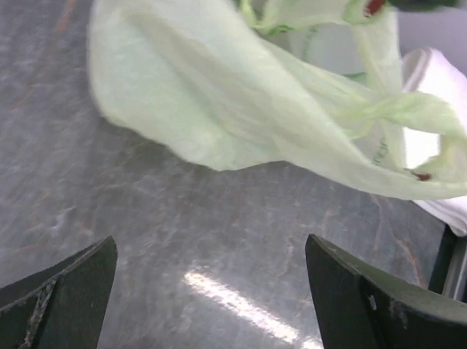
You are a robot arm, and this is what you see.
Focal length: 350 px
<question>Follow the gripper's pointing line: does it get within 0.6 inches of the bag @ (184, 72)? (yes/no)</question>
<answer>no</answer>
<question>how much further forward from the fingertips to the bag @ (184, 72)
Use inches. Digits only.</question>
<answer>7.7</answer>
